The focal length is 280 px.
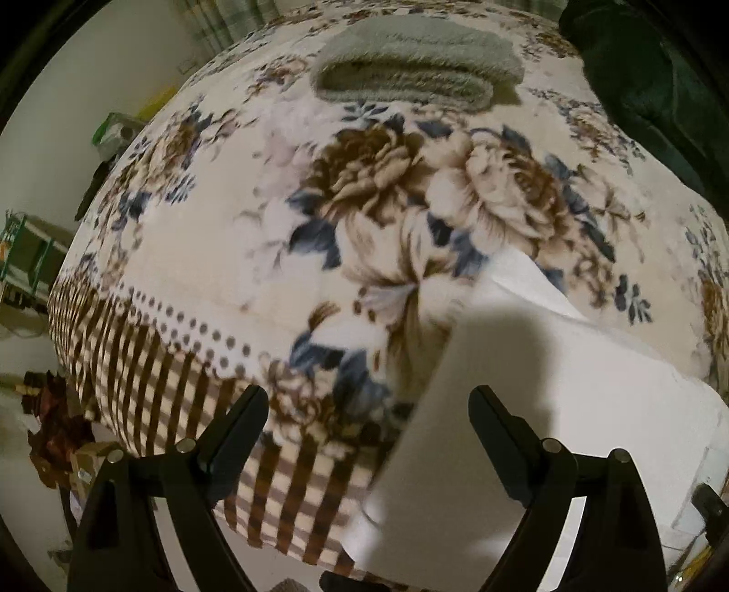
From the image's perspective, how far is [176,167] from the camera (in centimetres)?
34.2

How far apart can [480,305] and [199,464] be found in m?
0.230

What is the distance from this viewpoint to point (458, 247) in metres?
0.248

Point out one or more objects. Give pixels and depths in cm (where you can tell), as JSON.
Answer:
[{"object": "floral blanket", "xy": [283, 255], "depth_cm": 26.5}, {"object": "folded grey towel", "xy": [415, 73]}]

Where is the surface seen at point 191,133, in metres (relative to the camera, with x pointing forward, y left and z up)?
(0.362, 0.329, 0.324)

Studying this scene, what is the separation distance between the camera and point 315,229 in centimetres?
27.0

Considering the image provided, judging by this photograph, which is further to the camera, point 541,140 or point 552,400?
point 541,140

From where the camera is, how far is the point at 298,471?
0.672 feet

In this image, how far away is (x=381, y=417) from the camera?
0.703ft

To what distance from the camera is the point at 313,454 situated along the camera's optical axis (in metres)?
0.208

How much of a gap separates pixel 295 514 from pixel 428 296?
0.232 metres

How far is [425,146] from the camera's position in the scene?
0.290 metres

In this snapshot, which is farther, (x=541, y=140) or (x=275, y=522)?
(x=541, y=140)

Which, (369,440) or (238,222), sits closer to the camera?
(369,440)

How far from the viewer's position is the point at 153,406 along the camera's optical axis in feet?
0.762

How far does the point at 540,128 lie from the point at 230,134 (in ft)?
1.543

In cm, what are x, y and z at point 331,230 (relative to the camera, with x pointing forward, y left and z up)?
(26.7, 3.7, 7.7)

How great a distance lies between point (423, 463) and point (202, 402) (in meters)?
0.213
